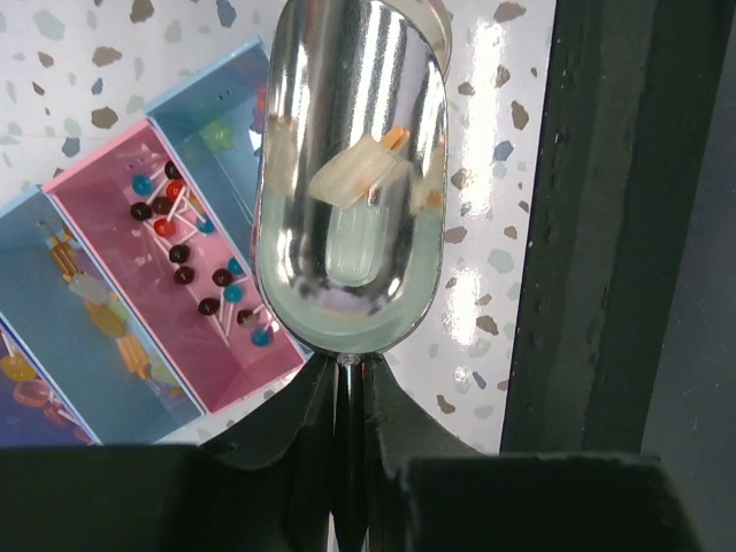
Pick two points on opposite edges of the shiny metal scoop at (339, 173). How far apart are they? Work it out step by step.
Real span ≈ 5.4 cm
Edges: (263, 169), (445, 180)
Span in the image = √((445 − 263)² + (180 − 169)²) = 182 px
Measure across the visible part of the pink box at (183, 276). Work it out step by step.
Real span ≈ 16.7 cm
Edges: (94, 154), (262, 384)
Span in the image = √((262 − 94)² + (384 − 154)²) = 285 px
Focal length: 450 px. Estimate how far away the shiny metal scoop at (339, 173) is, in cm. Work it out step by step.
Distance from the camera = focal length × real span / span in the image = 450 × 5.4 / 182 = 13.4 cm
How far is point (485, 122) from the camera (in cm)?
31.1
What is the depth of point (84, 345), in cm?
31.0
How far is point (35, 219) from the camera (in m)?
0.28
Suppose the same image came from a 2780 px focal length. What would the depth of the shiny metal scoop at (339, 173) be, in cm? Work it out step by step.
Distance from the camera = focal length × real span / span in the image = 2780 × 5.4 / 182 = 82.5 cm
